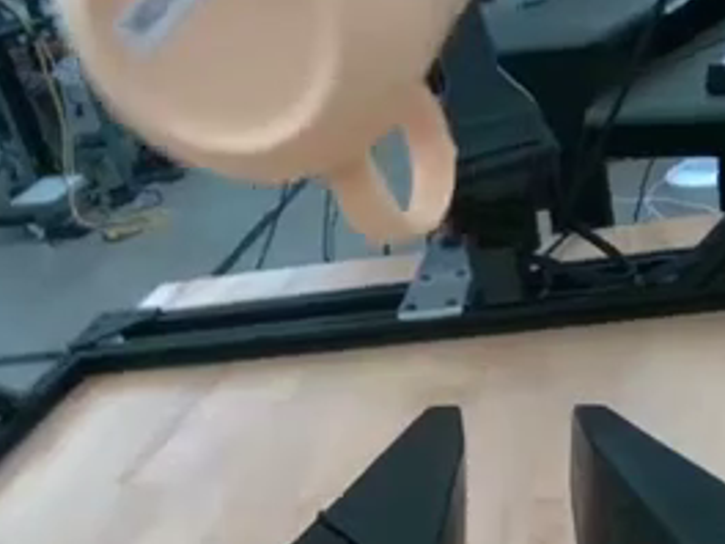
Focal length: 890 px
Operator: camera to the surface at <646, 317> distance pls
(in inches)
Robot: 24.6 inches
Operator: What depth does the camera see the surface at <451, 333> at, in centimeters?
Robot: 67.1 centimeters
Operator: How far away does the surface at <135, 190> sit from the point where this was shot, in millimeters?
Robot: 4972 millimeters
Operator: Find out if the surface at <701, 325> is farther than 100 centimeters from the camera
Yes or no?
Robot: No
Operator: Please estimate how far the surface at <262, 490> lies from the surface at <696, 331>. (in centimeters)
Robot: 30.6 centimeters
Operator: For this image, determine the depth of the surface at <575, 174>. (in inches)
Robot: 35.4 inches
